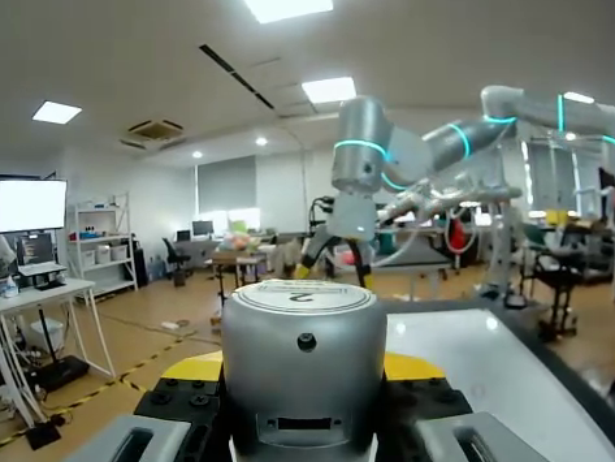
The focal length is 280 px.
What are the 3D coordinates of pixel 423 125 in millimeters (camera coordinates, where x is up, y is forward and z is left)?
(1794, 4143, -1957)

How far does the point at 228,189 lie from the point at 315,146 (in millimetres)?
1917

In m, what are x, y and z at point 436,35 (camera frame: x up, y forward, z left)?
(1.799, 1.854, -1.176)

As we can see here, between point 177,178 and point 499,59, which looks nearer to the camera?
point 499,59

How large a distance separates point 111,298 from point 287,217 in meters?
3.427

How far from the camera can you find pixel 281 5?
1.476 metres

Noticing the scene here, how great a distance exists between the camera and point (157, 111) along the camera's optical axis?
9.795ft

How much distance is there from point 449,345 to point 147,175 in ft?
18.498

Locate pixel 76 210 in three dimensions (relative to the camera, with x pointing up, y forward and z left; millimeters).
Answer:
(331, 3037, 3461)

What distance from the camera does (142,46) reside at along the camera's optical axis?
1618 mm

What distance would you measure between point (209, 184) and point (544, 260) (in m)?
5.717

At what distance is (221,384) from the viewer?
0.259 ft

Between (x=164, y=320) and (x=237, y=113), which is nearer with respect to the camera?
(x=164, y=320)

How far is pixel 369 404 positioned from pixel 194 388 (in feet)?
0.180

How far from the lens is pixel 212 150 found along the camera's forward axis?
189.11 inches

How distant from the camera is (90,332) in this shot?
2144 millimetres

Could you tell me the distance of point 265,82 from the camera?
2819 mm

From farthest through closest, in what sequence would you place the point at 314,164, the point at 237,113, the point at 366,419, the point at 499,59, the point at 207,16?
the point at 314,164, the point at 237,113, the point at 499,59, the point at 207,16, the point at 366,419

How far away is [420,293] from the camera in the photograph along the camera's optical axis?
3.016 meters

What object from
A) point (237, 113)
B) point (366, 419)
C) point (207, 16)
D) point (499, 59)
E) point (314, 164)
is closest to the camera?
point (366, 419)

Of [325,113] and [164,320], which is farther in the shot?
[325,113]

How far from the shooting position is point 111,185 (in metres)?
3.964

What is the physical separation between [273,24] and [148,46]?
107.8 centimetres
